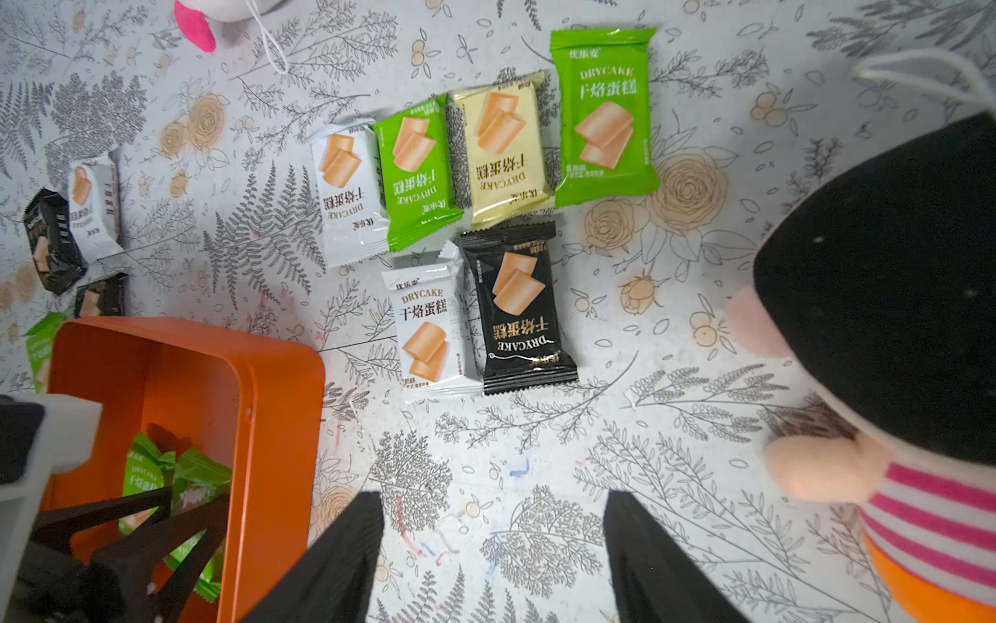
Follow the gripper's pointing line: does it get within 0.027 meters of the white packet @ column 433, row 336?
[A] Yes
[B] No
B
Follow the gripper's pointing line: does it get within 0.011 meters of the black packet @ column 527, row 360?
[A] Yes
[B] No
B
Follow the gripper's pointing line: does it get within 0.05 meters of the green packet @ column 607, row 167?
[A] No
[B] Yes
A
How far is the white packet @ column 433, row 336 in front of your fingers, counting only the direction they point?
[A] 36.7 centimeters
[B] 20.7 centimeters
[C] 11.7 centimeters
C
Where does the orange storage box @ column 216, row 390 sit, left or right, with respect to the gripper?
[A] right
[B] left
B
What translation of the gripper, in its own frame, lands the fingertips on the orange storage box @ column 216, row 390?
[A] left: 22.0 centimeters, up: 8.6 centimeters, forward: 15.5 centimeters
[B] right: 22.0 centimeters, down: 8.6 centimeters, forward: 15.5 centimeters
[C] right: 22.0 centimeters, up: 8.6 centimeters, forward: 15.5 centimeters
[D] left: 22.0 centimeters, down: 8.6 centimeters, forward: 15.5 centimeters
D
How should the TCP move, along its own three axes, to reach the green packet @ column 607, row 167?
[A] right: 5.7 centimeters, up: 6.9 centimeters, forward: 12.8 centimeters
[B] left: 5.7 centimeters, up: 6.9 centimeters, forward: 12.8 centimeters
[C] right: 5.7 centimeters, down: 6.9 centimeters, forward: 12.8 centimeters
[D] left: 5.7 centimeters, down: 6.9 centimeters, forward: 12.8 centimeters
A
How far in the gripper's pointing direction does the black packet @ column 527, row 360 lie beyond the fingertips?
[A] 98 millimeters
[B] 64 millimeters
A
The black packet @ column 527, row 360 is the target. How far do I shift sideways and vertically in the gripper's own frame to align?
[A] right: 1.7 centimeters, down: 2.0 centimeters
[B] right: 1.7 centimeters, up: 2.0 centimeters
A
